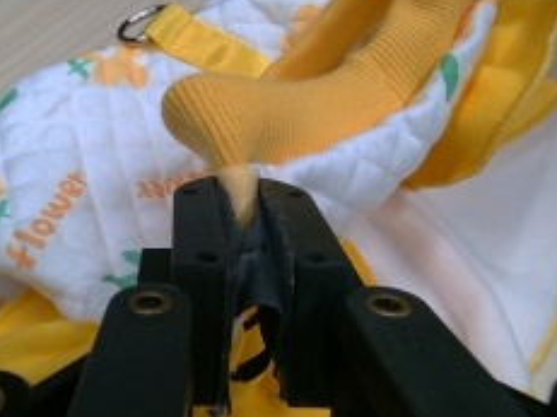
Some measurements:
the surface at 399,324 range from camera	6.9 cm.
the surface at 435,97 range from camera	12.0 cm.
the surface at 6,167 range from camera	11.5 cm.
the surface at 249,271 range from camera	8.8 cm.
